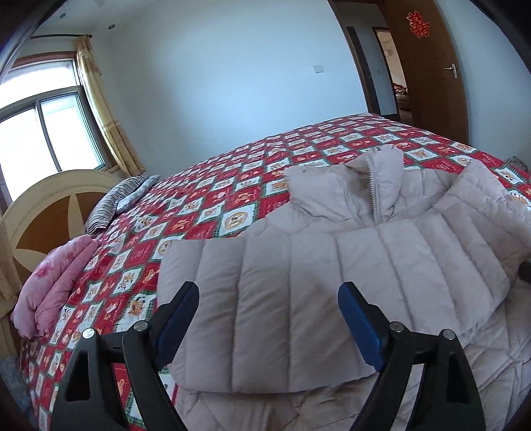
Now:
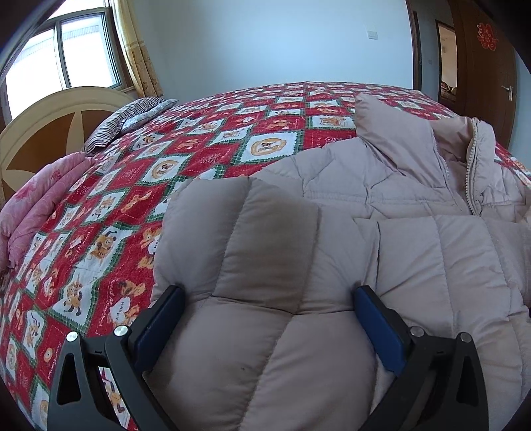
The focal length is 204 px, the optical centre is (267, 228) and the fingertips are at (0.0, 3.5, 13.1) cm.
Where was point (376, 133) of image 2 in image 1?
[297, 197]
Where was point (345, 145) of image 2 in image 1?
[282, 209]
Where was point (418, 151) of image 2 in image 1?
[326, 201]
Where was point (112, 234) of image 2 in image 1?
[141, 299]
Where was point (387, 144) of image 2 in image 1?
[304, 203]
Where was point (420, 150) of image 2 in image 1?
[327, 199]
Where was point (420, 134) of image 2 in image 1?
[327, 187]
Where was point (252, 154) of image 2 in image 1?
[226, 228]
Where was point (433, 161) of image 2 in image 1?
[339, 203]
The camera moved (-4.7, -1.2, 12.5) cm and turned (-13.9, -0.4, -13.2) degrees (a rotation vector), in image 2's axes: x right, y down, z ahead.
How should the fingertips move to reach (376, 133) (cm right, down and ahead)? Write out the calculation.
Same point in image 1: (297, 197)
Lens distortion: too large to triangulate
Depth ≈ 17.8 cm
Right of the camera ≈ 11.6 cm
Down from the camera ≈ -10.1 cm
Offset = (right, down, depth) - fingertips = (11.6, -10.1, 17.8) - (0.0, 3.5, 13.1) = (11.6, -13.6, 4.7) cm
Between the fingers? no
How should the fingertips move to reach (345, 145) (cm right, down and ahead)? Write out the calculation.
Same point in image 1: (282, 209)
Lens distortion: too large to triangulate
Depth ≈ 19.0 cm
Right of the camera ≈ 8.2 cm
Down from the camera ≈ -8.7 cm
Offset = (right, down, depth) - fingertips = (8.2, -8.7, 19.0) - (0.0, 3.5, 13.1) = (8.2, -12.2, 5.9) cm
Between the fingers? no
